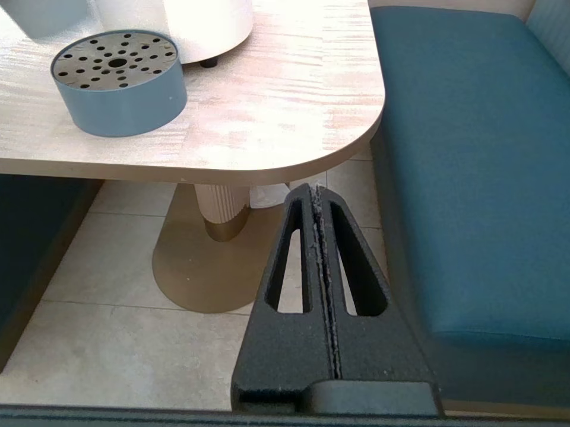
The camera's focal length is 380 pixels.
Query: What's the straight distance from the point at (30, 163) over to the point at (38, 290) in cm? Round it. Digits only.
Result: 83
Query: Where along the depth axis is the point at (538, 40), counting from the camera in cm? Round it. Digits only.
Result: 116
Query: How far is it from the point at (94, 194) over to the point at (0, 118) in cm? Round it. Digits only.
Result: 96
